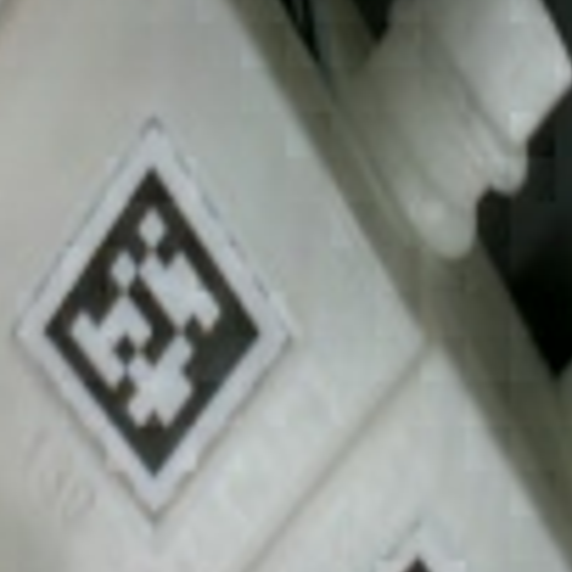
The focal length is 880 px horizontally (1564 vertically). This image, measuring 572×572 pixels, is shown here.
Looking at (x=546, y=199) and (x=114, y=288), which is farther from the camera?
(x=546, y=199)

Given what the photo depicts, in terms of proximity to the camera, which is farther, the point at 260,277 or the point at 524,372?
the point at 524,372

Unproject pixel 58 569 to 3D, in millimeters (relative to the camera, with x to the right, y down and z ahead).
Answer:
(-32, 22, 125)

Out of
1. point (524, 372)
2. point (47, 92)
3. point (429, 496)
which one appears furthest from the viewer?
point (524, 372)

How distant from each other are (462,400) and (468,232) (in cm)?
2.1

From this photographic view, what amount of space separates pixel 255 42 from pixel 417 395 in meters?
0.036

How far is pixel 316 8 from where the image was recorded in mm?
133

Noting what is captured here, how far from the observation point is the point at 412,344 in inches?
4.61

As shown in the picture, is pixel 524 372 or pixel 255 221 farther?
pixel 524 372

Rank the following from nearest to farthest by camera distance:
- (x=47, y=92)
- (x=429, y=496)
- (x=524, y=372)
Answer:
(x=47, y=92)
(x=429, y=496)
(x=524, y=372)

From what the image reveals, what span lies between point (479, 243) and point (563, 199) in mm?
18

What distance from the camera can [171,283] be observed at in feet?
0.368

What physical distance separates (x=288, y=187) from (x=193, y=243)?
0.013m

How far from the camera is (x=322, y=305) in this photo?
0.375 ft

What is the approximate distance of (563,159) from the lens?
176 millimetres

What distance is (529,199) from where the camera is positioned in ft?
0.584

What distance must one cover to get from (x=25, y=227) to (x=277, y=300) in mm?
32

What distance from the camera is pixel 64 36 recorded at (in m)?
0.100

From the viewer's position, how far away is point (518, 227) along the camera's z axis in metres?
0.180

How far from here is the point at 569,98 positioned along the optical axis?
0.172 meters

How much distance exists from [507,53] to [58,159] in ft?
0.206

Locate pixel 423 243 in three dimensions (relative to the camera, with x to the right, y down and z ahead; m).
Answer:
(0.020, -0.003, 0.129)

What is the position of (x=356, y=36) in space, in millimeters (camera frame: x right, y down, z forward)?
(12, -24, 150)
